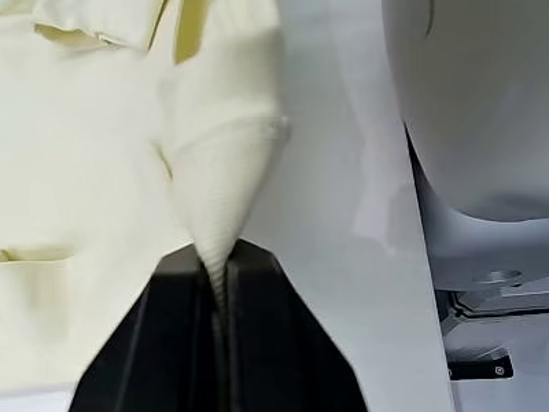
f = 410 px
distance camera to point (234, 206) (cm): 8
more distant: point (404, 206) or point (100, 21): point (100, 21)
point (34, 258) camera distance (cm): 22
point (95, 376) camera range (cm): 6
